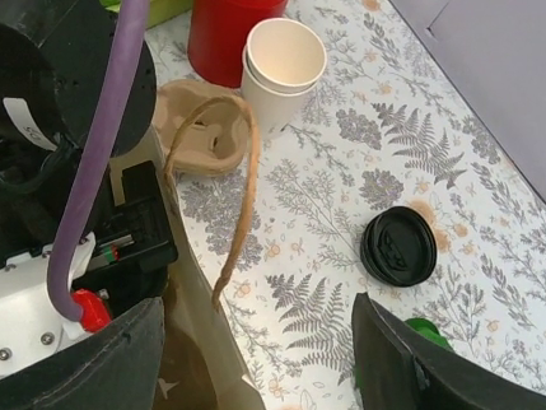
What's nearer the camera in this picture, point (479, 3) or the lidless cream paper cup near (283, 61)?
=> The lidless cream paper cup near (283, 61).
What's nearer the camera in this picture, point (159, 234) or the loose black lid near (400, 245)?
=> Point (159, 234).
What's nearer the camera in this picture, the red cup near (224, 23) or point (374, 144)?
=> The red cup near (224, 23).
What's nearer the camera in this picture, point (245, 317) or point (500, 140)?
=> Point (245, 317).
